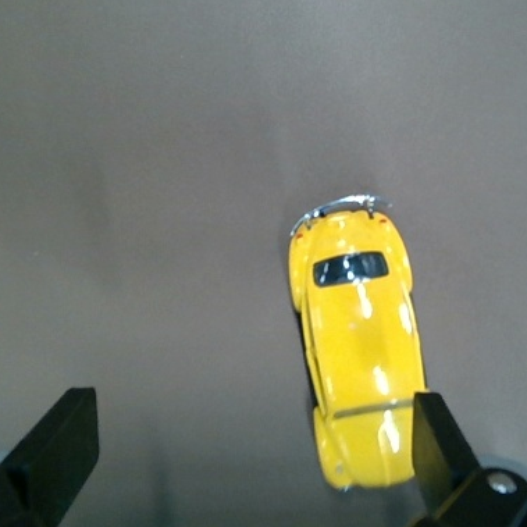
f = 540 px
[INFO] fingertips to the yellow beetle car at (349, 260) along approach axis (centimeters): 3
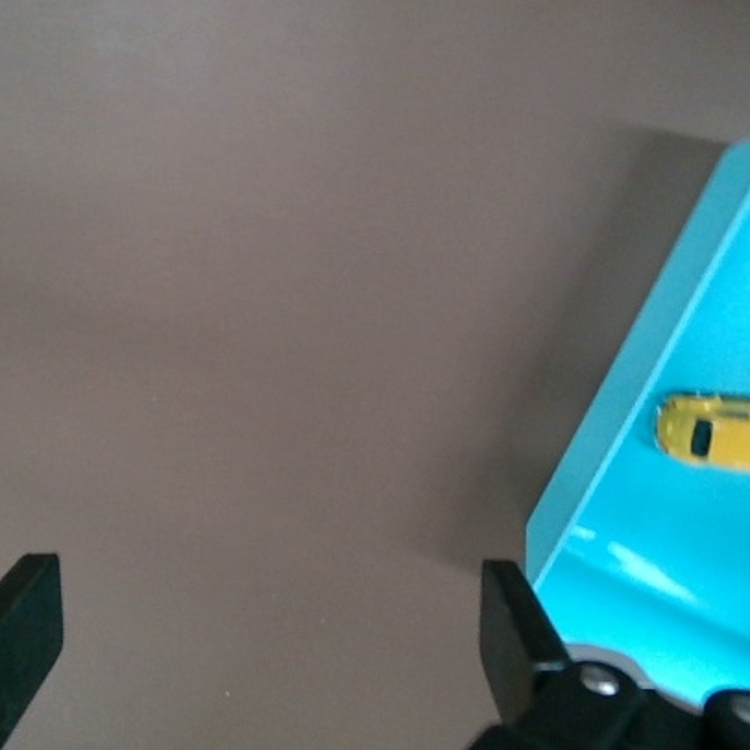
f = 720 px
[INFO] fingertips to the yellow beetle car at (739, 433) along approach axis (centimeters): 28
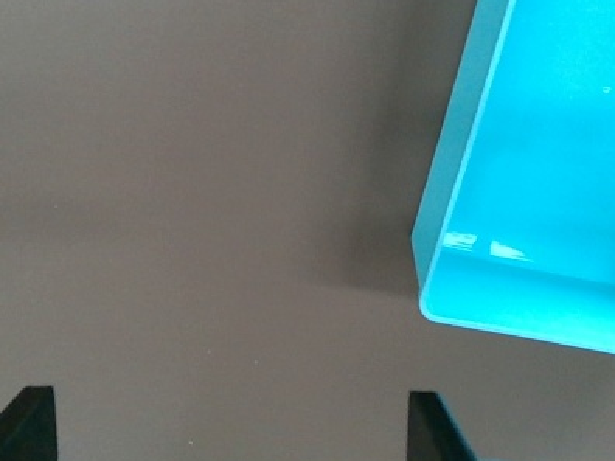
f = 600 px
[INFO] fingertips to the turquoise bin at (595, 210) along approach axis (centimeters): 31
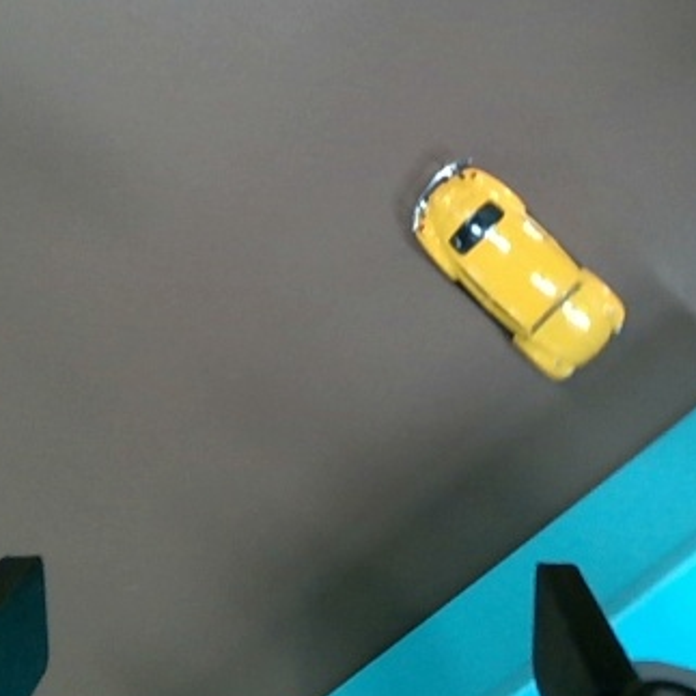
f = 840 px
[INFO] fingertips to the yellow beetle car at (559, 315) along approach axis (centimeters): 21
